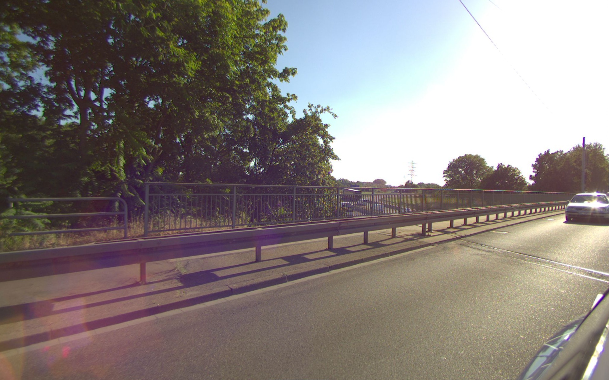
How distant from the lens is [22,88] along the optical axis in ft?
28.5

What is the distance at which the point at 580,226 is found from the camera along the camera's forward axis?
12.6 m

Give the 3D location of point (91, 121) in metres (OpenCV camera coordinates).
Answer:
(-5.33, -1.60, 8.04)

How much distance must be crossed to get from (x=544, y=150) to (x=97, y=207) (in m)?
86.1

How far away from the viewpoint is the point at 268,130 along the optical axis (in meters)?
14.4

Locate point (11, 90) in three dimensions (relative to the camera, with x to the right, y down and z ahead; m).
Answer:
(-7.93, -2.55, 8.64)

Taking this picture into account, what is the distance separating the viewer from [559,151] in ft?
226

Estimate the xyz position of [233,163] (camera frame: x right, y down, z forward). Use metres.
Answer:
(-3.04, -1.02, 14.30)

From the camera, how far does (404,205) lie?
51.2ft

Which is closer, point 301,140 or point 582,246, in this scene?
point 582,246

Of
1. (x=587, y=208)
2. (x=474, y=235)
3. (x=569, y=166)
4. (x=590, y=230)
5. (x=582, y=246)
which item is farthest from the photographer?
(x=569, y=166)

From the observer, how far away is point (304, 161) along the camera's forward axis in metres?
14.6

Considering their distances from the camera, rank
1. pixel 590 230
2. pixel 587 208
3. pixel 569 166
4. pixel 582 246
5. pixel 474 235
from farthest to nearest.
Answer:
pixel 569 166 > pixel 587 208 > pixel 590 230 > pixel 474 235 > pixel 582 246

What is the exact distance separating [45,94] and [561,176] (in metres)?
83.2

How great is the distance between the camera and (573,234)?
33.4 feet

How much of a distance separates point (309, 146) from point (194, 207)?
8027mm

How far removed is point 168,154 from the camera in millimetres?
12277

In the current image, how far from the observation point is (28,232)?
6561mm

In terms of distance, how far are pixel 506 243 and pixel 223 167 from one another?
10923 mm

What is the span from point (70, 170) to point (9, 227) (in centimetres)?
243

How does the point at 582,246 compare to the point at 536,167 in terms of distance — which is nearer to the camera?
the point at 582,246

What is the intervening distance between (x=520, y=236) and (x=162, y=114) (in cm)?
1223
